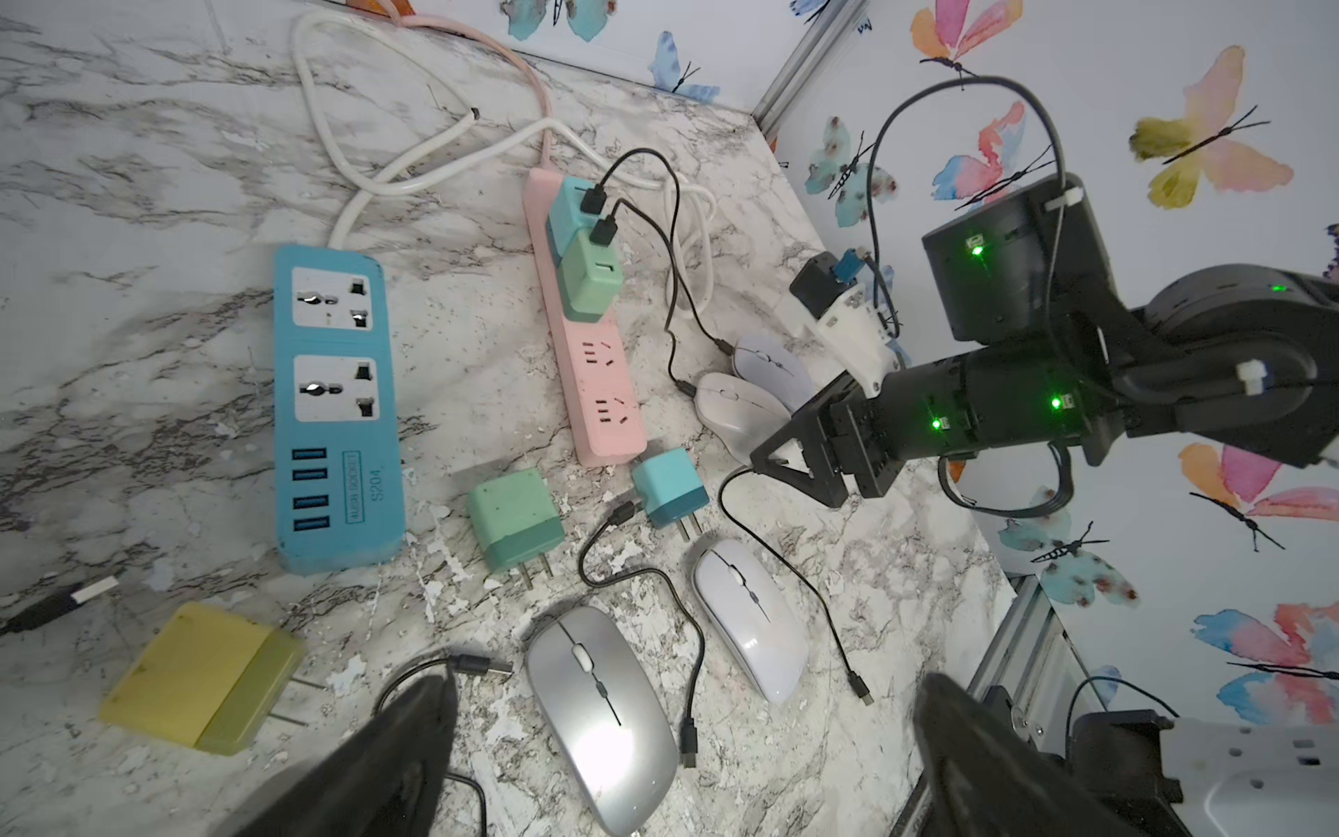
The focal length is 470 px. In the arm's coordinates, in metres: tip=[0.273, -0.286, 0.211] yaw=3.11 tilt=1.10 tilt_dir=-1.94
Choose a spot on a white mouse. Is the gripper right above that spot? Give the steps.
White mouse: at (741, 411)
Going straight down, the gripper lands at: (464, 710)
Gap right in the image ≈ 0.174 m
Gap up in the image ≈ 0.210 m
Image right, in the arm's axes = (cos(yaw), sin(yaw)) = (cos(3.11), sin(3.11)) = (-1.000, 0.032)
Image up, in the arm's axes = (-sin(yaw), cos(yaw)) = (-0.032, -1.000)
Move = gap right × image right + gap up × image up = 0.174 × (-1.000, 0.032) + 0.210 × (-0.032, -1.000) = (-0.181, -0.204) m
New position = tip + move = (0.273, -0.286) + (-0.181, -0.204) = (0.092, -0.490) m
Distance to move = √((-0.181)² + (-0.204)²) = 0.273 m
Lined up (within 0.02 m)? 0.273 ≥ 0.02, so no
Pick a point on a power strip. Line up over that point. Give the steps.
Power strip: at (337, 434)
Going straight down, the gripper lands at: (464, 710)
Gap right in the image ≈ -0.088 m
Gap up in the image ≈ 0.107 m
Image right, in the arm's axes = (cos(yaw), sin(yaw)) = (cos(3.11), sin(3.11)) = (-1.000, 0.032)
Image up, in the arm's axes = (-sin(yaw), cos(yaw)) = (-0.032, -1.000)
Move = gap right × image right + gap up × image up = -0.088 × (-1.000, 0.032) + 0.107 × (-0.032, -1.000) = (0.085, -0.110) m
New position = tip + move = (0.273, -0.286) + (0.085, -0.110) = (0.358, -0.396) m
Distance to move = √(0.085² + (-0.110)²) = 0.139 m
Lined up to begin with (within 0.02 m)? 0.139 ≥ 0.02, so no
